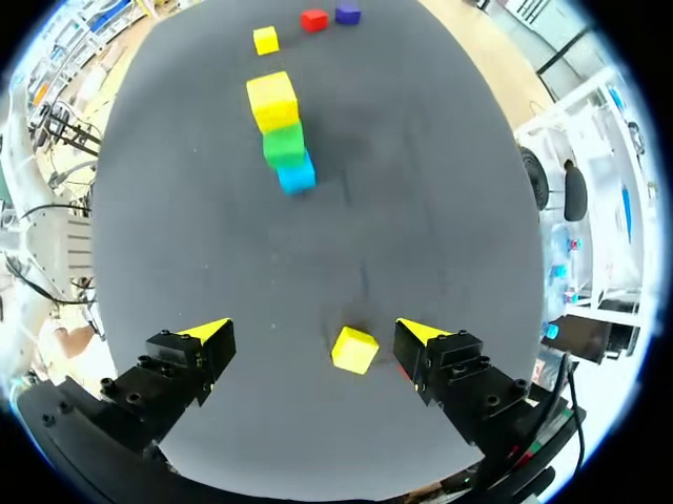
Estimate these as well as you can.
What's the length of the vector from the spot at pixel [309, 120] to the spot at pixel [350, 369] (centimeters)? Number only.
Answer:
24.7
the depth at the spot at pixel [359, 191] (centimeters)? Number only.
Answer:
20.9
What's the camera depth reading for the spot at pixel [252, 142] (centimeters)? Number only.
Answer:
21.0
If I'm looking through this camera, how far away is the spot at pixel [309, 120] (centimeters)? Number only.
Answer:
21.2
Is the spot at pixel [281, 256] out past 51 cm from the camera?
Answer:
No.
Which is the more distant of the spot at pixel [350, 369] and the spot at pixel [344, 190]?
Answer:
spot at pixel [344, 190]
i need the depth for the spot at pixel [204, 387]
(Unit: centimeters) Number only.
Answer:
6.6
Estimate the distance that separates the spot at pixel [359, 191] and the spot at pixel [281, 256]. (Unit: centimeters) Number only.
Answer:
9.7
